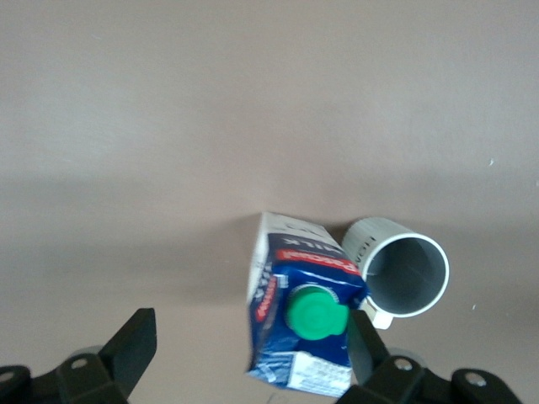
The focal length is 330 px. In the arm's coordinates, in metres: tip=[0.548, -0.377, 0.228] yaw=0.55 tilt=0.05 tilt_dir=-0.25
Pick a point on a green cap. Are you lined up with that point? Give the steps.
Green cap: at (315, 316)
Going straight down, the gripper lands at: (256, 233)
Error right in the picture: about 0.036 m
Error up in the picture: about -0.008 m
Picture right, in the arm's axes = (cos(yaw), sin(yaw)) = (cos(0.55), sin(0.55)) = (0.853, 0.523)
Picture up, in the arm's axes = (-sin(yaw), cos(yaw)) = (-0.523, 0.853)
Move = error right * picture right + error up * picture up = 0.036 * (0.853, 0.523) + (-0.008) * (-0.523, 0.853) = (0.035, 0.012) m
Target = tip + move = (0.548, -0.377) + (0.035, 0.012) = (0.583, -0.365) m
Distance to move = sqrt(0.035^2 + 0.012^2) = 0.037 m
Lined up (within 0.02 m)? 0.037 >= 0.02, so no
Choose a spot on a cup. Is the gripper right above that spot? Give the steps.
Cup: at (402, 265)
Going straight down, the gripper lands at: (256, 233)
Error right in the picture: about 0.168 m
Error up in the picture: about -0.037 m
Picture right, in the arm's axes = (cos(yaw), sin(yaw)) = (cos(0.55), sin(0.55)) = (0.853, 0.523)
Picture up, in the arm's axes = (-sin(yaw), cos(yaw)) = (-0.523, 0.853)
Move = error right * picture right + error up * picture up = 0.168 * (0.853, 0.523) + (-0.037) * (-0.523, 0.853) = (0.163, 0.056) m
Target = tip + move = (0.548, -0.377) + (0.163, 0.056) = (0.711, -0.321) m
Distance to move = sqrt(0.163^2 + 0.056^2) = 0.172 m
Lined up (within 0.02 m)? 0.172 >= 0.02, so no
